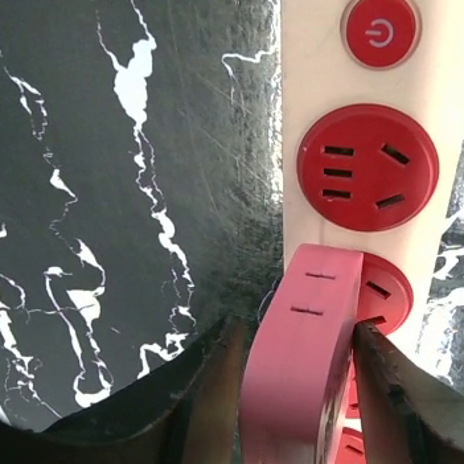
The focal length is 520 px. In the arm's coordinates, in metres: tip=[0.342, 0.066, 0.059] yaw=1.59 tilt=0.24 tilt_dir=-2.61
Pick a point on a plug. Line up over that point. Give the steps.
Plug: at (300, 398)
Where the gripper would land: (298, 330)
Error right in the image ≈ 0.005 m
Error up in the image ≈ 0.018 m (measured in the arm's xy plane; from this camera angle, the point appears below the landing spot)
Image right, in the arm's axes = (cos(yaw), sin(yaw)) = (cos(1.59), sin(1.59)) = (-0.019, 1.000)
Image up, in the arm's axes = (-sin(yaw), cos(yaw)) = (-1.000, -0.019)
Move = error right · image right + error up · image up = 0.005 · (-0.019, 1.000) + 0.018 · (-1.000, -0.019) = (-0.018, 0.005) m
New position = tip + move = (0.342, 0.066) + (-0.018, 0.005) = (0.324, 0.071) m
Distance to move = √((-0.018)² + 0.005²) = 0.019 m
Lined up before moving (within 0.02 m)? 0.019 < 0.02, so yes
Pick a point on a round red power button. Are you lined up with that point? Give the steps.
Round red power button: at (381, 29)
Where the gripper would land: (298, 330)
Error right in the image ≈ 0.016 m
Error up in the image ≈ 0.080 m
Image right, in the arm's axes = (cos(yaw), sin(yaw)) = (cos(1.59), sin(1.59)) = (-0.019, 1.000)
Image up, in the arm's axes = (-sin(yaw), cos(yaw)) = (-1.000, -0.019)
Move = error right · image right + error up · image up = 0.016 · (-0.019, 1.000) + 0.080 · (-1.000, -0.019) = (-0.080, 0.014) m
New position = tip + move = (0.342, 0.066) + (-0.080, 0.014) = (0.262, 0.080) m
Distance to move = √((-0.080)² + 0.014²) = 0.081 m
Lined up (within 0.02 m)? 0.081 ≥ 0.02, so no
